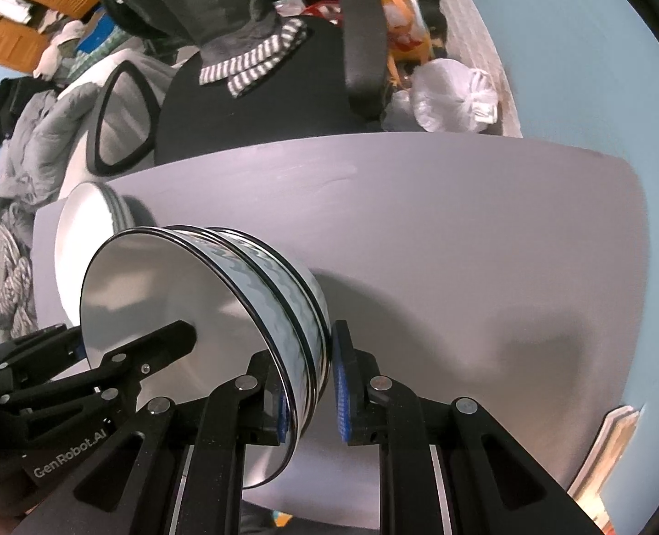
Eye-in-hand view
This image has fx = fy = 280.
Q1. Need depth of the spot at pixel 168,198 from the camera. Report lengths in metres.
A1. 0.23 m.

Q2. Between the spot at pixel 500,74 and the spot at pixel 381,41, which is further from where the shot was taken?
A2. The spot at pixel 500,74.

Q3. If I'm looking through this camera, how far away is the spot at pixel 128,223, in metres?
A3. 0.21 m.

Q4. Give the 3D distance separating the spot at pixel 177,310 and the spot at pixel 402,176. Report lengths in metres.
A4. 0.16 m.

